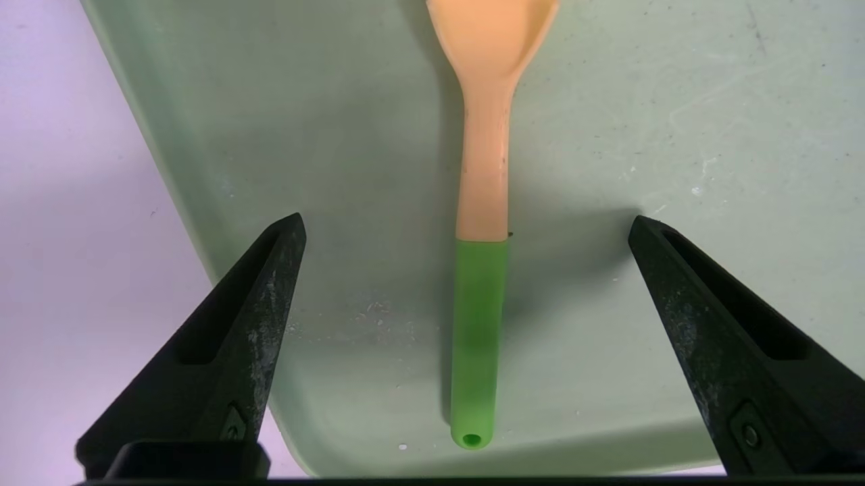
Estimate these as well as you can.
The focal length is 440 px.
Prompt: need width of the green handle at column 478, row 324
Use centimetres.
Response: About 1.4 centimetres.

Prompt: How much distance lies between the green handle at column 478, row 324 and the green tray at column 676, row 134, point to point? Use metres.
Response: About 0.075 metres.

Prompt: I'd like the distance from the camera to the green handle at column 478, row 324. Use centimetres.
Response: About 12.7 centimetres.

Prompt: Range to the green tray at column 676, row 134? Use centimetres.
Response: About 11.7 centimetres.

